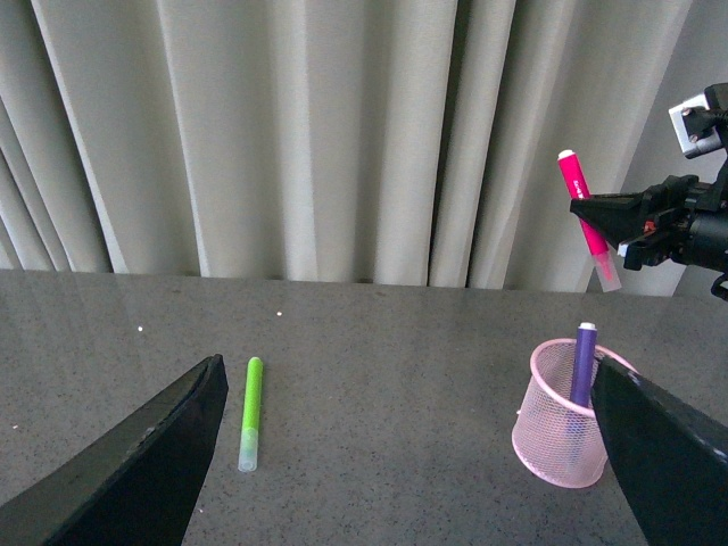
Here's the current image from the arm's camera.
**Question:** Tell me how to nudge the arm so it's aiming right at the lime-green marker. Round it.
**Answer:** 12 centimeters left and 26 centimeters down.

**Question:** Is 46 centimeters more than the distance from the fingertips to the pink pen at (570, 165)?
**Answer:** Yes.

**Question:** In a straight line, how far is the purple pen at (587, 334) from the fingertips? Round it.
**Answer:** 34 centimeters.

**Question:** Need depth of the lime-green marker from the camera. Round it.
**Answer:** 43 centimeters.

